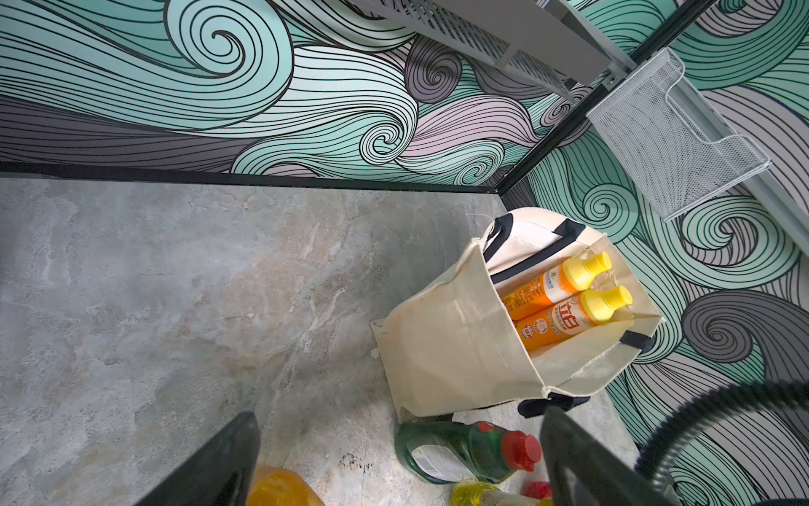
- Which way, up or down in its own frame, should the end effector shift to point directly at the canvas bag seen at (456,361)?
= down
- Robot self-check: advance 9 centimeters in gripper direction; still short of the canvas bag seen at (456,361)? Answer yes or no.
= Yes
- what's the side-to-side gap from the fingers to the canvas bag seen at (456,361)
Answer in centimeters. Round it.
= right: 6
